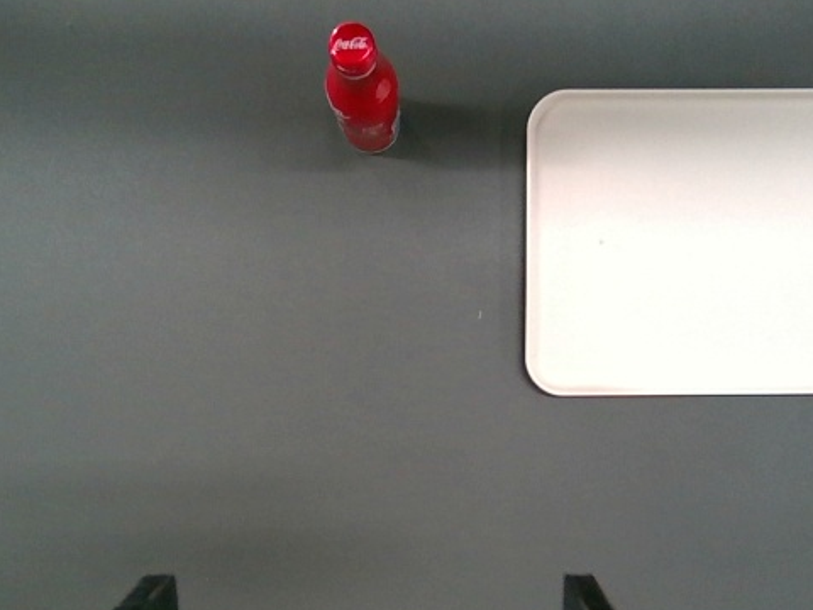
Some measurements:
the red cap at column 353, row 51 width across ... 2.9 centimetres
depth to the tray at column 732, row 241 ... 57.4 centimetres
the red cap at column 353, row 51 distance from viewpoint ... 39.4 centimetres
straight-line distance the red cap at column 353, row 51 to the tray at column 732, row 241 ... 37.8 centimetres
